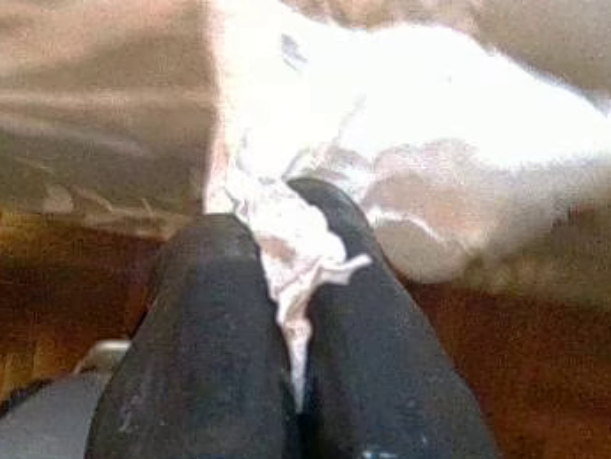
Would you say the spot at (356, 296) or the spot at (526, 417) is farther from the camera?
the spot at (526, 417)
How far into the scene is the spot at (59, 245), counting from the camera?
634 millimetres
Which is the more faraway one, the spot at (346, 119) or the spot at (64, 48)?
the spot at (64, 48)
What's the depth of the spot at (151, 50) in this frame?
221 millimetres
